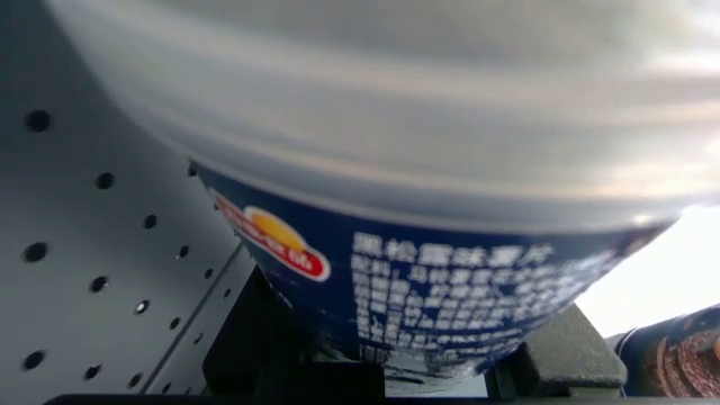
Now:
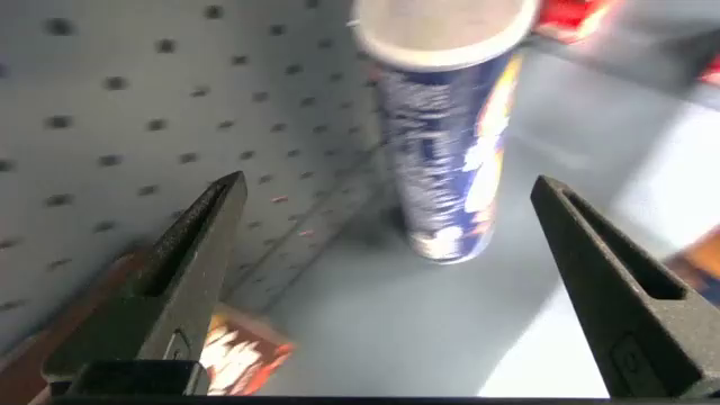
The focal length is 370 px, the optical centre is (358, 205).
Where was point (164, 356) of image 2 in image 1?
on the gripper
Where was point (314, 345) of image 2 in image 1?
out of view
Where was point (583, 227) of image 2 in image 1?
on the gripper
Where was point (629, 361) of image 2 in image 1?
on the gripper
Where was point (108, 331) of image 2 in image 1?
on the gripper
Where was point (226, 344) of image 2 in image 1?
out of view
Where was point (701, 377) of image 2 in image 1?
on the gripper
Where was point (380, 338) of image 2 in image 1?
out of view
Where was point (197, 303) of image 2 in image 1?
on the gripper
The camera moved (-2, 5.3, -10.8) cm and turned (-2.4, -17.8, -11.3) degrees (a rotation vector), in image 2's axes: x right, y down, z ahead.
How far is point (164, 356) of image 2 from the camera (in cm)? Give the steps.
Match in image 1: it moves with the camera, so can't triangulate
Depth by eye ≈ 7.3 cm
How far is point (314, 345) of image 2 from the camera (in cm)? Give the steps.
Match in image 1: out of view, so can't triangulate
Depth by eye ≈ 27.9 cm
